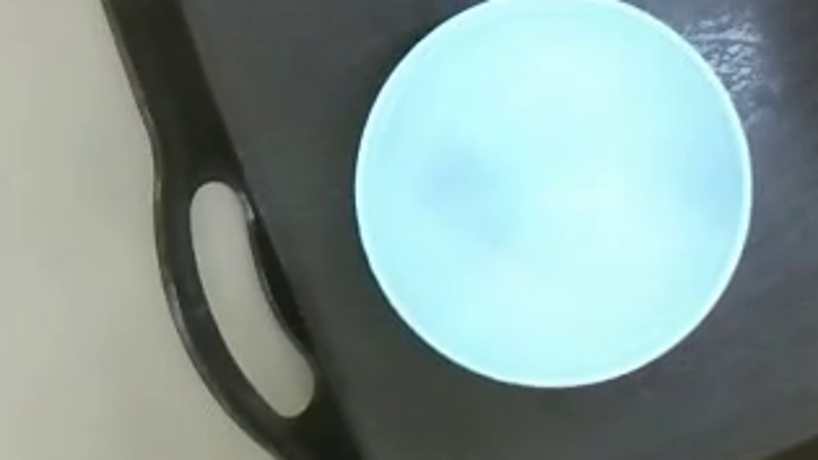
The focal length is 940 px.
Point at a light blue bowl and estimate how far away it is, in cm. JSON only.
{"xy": [551, 188], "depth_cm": 31.0}
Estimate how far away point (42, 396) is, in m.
0.324
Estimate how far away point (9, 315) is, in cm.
31.9
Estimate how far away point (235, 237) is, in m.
0.321
